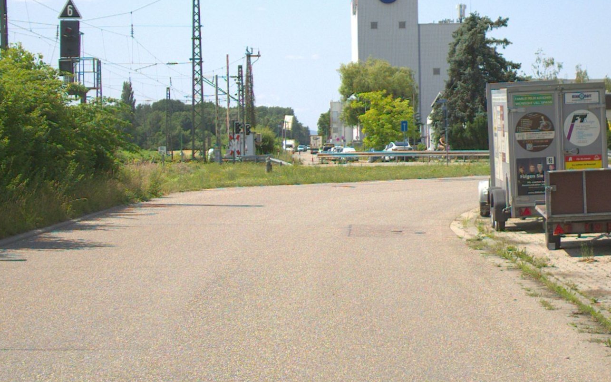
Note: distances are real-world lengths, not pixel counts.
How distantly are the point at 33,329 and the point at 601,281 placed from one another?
7032mm

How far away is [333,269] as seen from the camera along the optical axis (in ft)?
61.9

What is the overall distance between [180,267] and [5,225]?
17.4 ft

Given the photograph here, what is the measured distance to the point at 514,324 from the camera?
44.5 ft

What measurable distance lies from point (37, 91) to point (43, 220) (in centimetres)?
280

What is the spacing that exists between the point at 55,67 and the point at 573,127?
12.7 meters

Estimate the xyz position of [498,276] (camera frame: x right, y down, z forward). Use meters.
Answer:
(2.16, 0.95, 18.20)

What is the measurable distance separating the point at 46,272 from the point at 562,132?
35.5 feet

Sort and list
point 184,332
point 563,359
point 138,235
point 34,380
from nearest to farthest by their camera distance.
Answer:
point 34,380 → point 563,359 → point 184,332 → point 138,235

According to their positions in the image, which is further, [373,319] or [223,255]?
[223,255]

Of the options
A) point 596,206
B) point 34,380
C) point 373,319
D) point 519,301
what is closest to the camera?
point 34,380

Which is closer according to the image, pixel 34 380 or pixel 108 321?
pixel 34 380

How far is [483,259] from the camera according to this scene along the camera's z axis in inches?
810

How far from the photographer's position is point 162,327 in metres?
13.0

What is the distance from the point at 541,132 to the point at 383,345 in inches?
580

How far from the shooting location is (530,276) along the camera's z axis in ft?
60.3

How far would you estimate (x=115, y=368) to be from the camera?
10786 mm

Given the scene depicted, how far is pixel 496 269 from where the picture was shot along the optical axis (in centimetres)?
1903

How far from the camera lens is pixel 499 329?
13.1 m

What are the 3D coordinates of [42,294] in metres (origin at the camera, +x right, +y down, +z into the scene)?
(-2.55, 0.99, 15.90)

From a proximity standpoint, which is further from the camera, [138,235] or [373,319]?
[138,235]

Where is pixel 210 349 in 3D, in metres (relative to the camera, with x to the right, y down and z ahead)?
(-0.68, 1.13, 11.69)

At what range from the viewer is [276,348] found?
38.7 ft
